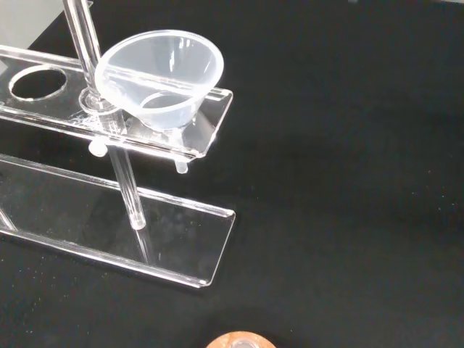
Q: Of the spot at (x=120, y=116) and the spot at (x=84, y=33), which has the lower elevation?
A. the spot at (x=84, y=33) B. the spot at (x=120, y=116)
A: B
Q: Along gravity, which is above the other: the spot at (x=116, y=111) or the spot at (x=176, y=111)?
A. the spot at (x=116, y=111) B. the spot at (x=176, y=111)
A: B
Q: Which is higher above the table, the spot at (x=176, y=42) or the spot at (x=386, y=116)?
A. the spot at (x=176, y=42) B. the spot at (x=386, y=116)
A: A
